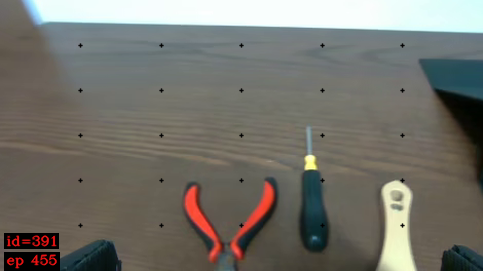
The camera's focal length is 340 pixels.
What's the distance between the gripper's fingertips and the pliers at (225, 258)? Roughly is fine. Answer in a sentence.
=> I estimate 7 in.
